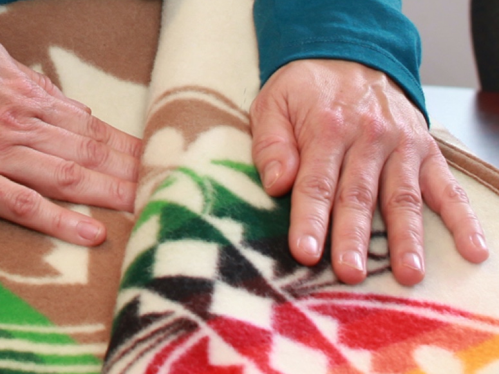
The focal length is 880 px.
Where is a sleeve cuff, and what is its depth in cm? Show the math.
Position in the image: (337, 31)
Endpoints: (254, 11), (419, 54)
Apparent span = √((419 − 254)² + (54 − 11)²) = 171 px
Physical span ≈ 12.0 cm
Depth = focal length × physical span / apparent span = 880 × 12.0 / 171 = 61.8 cm
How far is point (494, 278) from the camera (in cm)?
50.4
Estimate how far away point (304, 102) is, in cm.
57.3
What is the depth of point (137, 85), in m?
0.644
